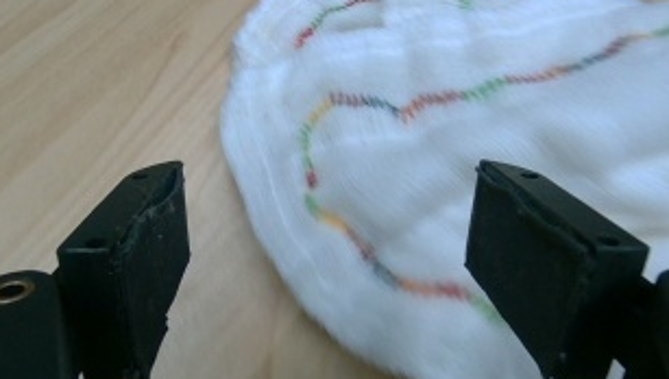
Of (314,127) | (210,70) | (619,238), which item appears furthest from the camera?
(210,70)

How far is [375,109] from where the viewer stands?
0.551ft

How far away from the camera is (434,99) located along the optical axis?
171 millimetres

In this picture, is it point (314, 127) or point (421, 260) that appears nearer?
point (421, 260)

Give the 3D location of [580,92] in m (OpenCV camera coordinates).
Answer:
(0.084, -0.033, 0.170)

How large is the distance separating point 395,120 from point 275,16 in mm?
72

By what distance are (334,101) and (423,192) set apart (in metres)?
0.047

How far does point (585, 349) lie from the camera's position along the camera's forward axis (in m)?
0.074

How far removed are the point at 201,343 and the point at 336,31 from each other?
0.408 feet

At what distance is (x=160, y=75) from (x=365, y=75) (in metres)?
0.082

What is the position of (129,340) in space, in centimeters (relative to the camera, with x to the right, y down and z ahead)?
(-3.2, 2.4, 7.2)

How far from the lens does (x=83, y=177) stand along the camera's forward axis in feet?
0.529

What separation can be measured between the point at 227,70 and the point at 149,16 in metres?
0.049

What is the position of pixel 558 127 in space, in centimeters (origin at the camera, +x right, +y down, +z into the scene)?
(7.4, -2.0, 16.3)

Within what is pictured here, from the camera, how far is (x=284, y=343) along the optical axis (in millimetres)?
137

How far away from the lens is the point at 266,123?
169mm

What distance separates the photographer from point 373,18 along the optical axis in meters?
0.191

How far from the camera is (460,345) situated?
136 millimetres

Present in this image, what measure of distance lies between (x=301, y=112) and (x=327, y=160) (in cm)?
2.3

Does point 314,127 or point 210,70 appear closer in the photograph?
point 314,127

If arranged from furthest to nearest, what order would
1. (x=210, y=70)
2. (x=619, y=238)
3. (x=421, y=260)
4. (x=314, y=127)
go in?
(x=210, y=70), (x=314, y=127), (x=421, y=260), (x=619, y=238)

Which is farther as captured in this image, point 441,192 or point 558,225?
point 441,192

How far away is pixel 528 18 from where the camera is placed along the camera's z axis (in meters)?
0.187
